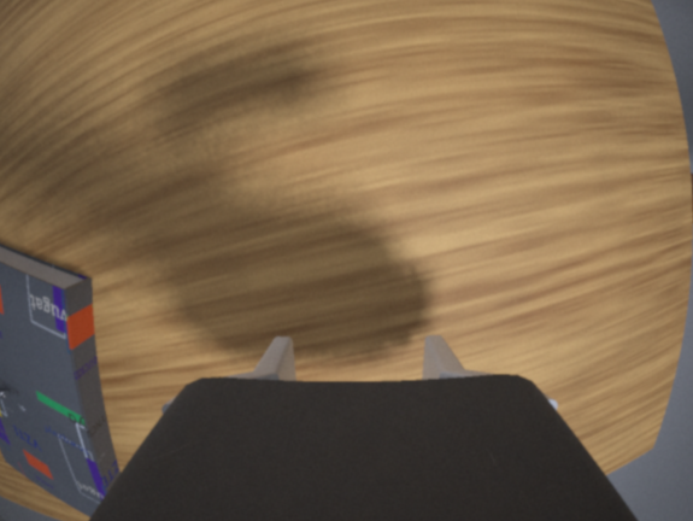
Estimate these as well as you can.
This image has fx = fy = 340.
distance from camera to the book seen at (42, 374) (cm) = 13.2
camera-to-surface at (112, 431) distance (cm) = 16.4
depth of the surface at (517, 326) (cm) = 14.3
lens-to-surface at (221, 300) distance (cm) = 14.2
